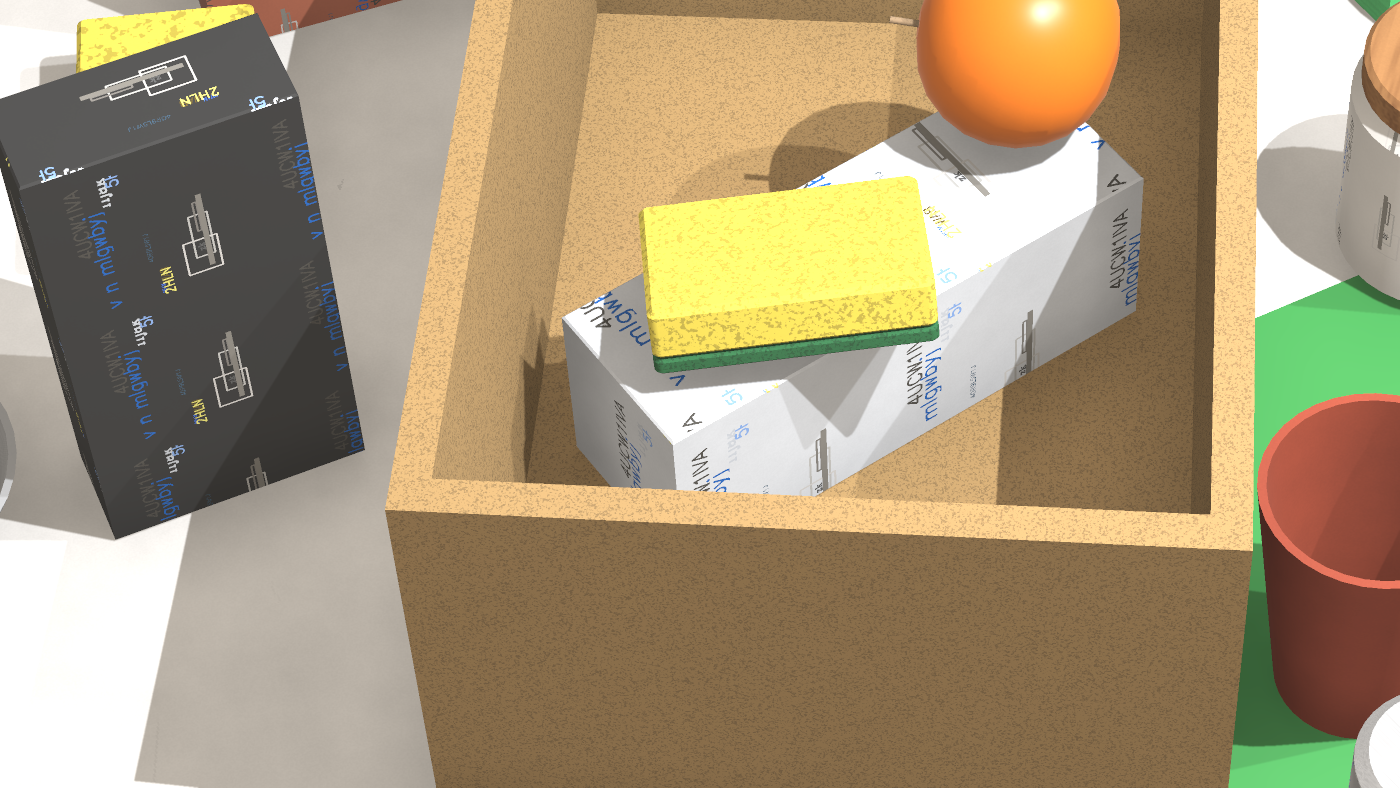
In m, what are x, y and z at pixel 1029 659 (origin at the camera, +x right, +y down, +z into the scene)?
(0.102, 0.082, 1.229)

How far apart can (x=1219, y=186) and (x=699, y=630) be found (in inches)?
8.59

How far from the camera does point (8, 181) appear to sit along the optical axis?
1294 mm

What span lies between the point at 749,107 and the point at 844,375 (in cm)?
19.2

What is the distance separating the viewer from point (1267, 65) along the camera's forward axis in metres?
1.52

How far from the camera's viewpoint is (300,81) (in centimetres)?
154.4

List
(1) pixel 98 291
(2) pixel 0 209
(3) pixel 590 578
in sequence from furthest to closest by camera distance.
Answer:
(2) pixel 0 209
(1) pixel 98 291
(3) pixel 590 578

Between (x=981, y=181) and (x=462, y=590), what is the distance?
273 mm

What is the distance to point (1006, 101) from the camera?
53.28 inches

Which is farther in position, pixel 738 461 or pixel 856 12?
pixel 856 12

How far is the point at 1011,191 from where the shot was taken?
54.66 inches

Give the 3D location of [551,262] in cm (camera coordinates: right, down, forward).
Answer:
(-5.4, -4.8, 145.3)

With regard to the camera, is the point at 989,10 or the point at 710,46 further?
the point at 710,46

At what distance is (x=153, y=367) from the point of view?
4.429ft

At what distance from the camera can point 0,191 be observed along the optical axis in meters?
1.52

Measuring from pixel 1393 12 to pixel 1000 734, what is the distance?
0.32m

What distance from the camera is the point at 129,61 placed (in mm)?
1294
